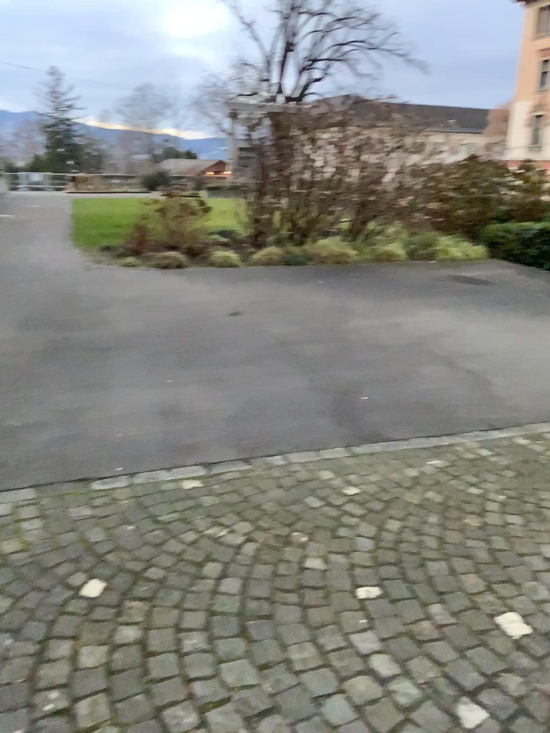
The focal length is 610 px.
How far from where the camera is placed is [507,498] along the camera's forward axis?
292cm

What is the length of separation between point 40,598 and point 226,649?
2.35 ft

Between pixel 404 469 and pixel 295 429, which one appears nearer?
pixel 404 469

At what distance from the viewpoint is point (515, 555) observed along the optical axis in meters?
2.50

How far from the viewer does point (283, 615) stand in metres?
2.13

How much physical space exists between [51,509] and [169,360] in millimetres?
2240

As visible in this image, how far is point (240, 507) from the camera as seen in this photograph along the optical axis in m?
2.79

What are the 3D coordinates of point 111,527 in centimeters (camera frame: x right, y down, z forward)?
(-69, 72, 261)

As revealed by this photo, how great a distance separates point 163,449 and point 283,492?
78cm

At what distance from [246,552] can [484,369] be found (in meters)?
3.04

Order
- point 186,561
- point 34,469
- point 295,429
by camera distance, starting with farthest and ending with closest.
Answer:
1. point 295,429
2. point 34,469
3. point 186,561

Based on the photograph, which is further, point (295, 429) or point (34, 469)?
point (295, 429)

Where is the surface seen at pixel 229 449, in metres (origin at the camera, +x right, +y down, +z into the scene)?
(-0.25, 0.50, 3.35)

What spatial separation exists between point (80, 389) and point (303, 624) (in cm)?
263

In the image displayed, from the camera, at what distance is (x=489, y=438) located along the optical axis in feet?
11.8

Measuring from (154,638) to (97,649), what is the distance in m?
0.18

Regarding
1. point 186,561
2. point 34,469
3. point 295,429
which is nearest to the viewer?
point 186,561

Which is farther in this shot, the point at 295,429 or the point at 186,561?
the point at 295,429

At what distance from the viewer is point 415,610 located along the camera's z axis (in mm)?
2178

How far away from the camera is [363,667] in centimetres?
192

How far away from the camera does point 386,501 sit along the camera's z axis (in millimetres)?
2879

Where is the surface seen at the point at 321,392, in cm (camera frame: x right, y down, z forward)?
(33, 24, 427)

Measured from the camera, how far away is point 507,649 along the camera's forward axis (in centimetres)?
201
